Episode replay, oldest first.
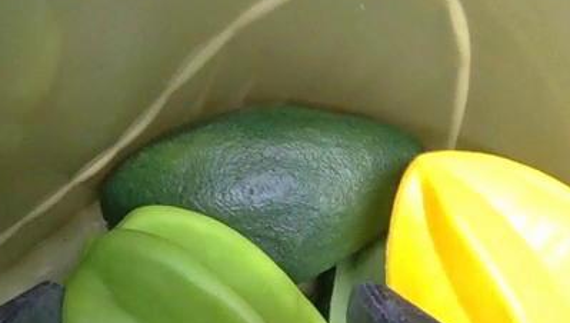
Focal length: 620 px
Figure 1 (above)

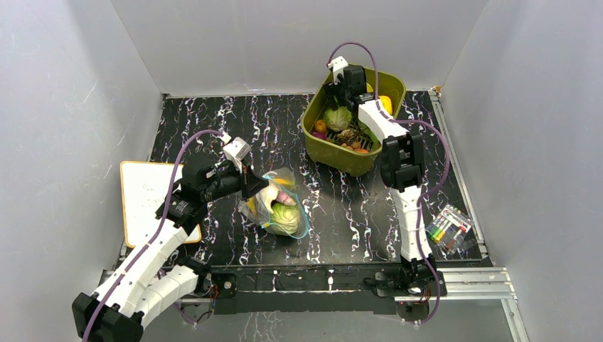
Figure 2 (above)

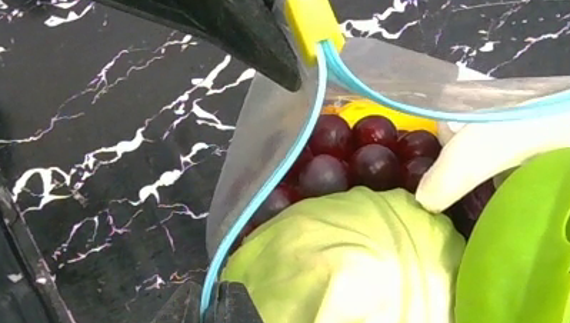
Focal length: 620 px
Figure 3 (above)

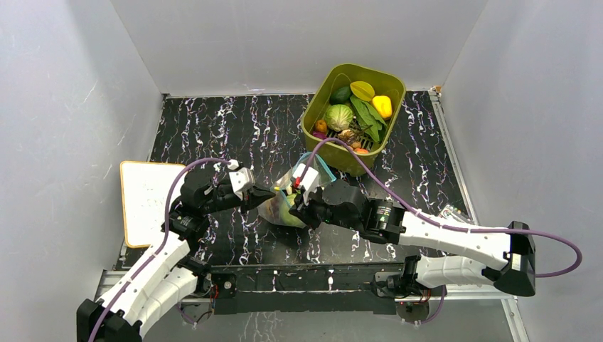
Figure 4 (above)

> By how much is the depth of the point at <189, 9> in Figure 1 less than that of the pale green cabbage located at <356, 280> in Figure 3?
6.1 cm.
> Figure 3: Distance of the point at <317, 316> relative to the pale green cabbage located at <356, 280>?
1.6 cm.
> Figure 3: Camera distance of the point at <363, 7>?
41.7 cm.
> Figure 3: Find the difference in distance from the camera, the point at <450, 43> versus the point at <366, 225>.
21.0 cm.
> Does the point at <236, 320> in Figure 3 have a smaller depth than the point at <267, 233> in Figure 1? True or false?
True.
